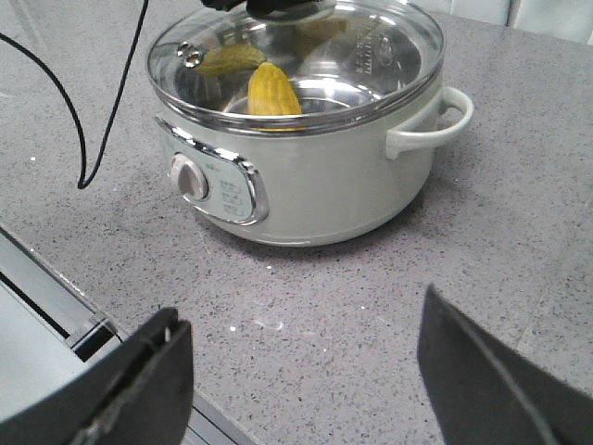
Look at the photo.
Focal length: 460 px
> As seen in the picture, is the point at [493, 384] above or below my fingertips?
below
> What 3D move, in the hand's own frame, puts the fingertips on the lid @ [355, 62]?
2.2 inches right, 2.0 inches up, 15.2 inches forward
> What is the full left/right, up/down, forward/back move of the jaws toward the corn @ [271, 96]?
1.0 inches left, 0.9 inches up, 12.6 inches forward
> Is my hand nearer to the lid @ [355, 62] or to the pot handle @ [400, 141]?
the pot handle
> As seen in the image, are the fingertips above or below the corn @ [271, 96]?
below
